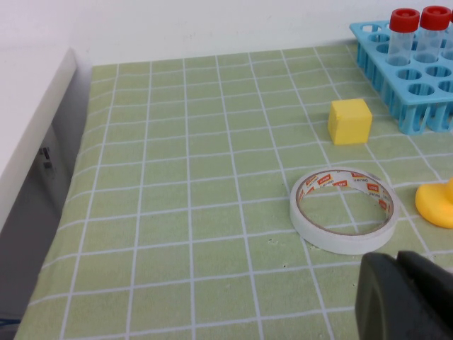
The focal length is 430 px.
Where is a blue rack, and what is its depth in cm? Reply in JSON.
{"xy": [415, 90], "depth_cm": 46.6}
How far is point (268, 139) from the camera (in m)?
0.488
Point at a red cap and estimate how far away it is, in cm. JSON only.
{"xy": [405, 19], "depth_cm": 45.8}
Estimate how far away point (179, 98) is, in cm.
57.1
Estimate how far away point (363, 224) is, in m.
0.382
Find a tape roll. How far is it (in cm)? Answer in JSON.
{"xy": [333, 241], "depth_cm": 35.5}
